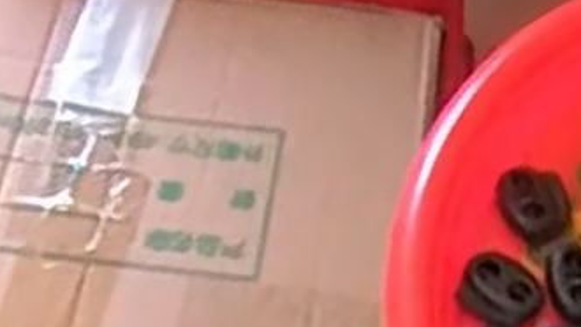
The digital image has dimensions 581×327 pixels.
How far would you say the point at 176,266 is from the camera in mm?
654

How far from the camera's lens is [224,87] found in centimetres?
71.1

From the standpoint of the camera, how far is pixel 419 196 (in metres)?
0.342

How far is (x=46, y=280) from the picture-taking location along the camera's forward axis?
0.656 metres

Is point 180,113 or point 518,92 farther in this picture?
point 180,113

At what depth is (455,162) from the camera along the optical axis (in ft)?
1.161

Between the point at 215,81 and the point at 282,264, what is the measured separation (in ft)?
0.357

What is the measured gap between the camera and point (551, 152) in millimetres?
377

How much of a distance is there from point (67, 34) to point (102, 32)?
18mm

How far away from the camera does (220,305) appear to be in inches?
25.36

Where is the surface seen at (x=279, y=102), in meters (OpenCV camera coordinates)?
(-0.006, -0.031, 0.709)

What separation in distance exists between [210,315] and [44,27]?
7.61 inches

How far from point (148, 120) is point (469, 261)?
14.70 inches

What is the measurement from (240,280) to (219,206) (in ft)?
0.137

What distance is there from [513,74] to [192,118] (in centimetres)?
35.3

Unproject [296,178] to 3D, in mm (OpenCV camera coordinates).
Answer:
(3, 7, 690)

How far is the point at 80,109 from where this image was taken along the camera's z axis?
706mm

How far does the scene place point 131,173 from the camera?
2.245ft

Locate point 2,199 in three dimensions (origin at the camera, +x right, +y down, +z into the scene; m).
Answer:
(-0.135, 0.017, 0.675)
